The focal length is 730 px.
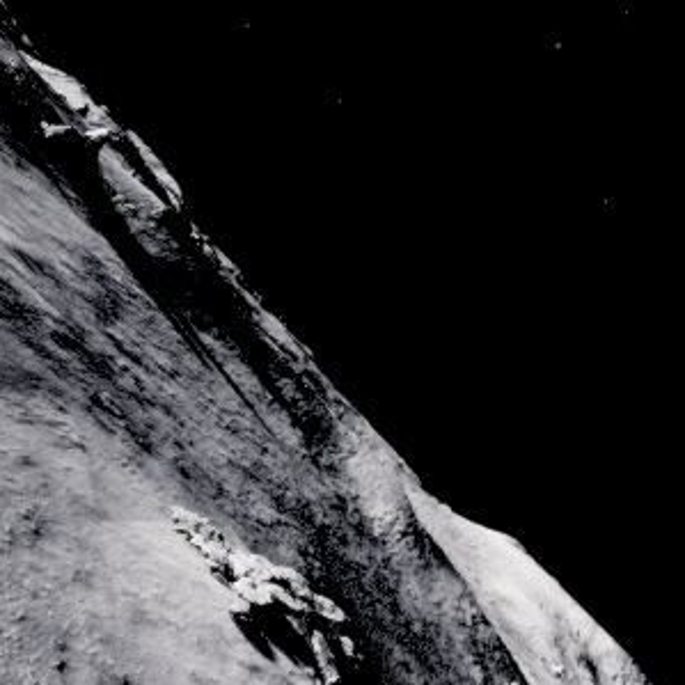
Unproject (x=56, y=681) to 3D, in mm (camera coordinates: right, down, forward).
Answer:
(-3598, 4177, 9166)

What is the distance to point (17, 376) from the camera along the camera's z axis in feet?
52.2

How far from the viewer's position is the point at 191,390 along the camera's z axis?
134ft

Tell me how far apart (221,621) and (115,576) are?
279cm

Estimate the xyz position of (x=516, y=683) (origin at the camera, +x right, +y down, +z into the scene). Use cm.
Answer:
(1388, 2782, 6397)

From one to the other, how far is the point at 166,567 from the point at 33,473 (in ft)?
10.9

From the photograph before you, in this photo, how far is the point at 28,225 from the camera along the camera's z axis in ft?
116

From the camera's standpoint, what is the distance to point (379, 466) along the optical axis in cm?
7764

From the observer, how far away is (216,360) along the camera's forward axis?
57.3 meters

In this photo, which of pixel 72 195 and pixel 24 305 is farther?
pixel 72 195

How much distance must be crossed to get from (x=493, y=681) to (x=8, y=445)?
57.2 metres

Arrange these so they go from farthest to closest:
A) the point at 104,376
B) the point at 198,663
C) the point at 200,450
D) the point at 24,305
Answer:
the point at 200,450 > the point at 104,376 > the point at 24,305 > the point at 198,663

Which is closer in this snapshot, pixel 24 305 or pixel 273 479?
pixel 24 305

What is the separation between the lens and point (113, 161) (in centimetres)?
7283

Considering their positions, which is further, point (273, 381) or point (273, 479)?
point (273, 381)

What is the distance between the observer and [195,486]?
86.0ft

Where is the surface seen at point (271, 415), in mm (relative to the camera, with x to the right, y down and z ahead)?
(-6214, 5926, 61165)

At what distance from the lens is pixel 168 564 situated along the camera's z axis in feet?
47.9

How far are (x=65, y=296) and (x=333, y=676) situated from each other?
63.8 feet

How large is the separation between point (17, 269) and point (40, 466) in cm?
1344

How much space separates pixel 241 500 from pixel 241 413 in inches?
657

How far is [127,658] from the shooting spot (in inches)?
433

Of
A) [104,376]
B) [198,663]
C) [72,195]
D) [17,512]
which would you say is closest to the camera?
[17,512]
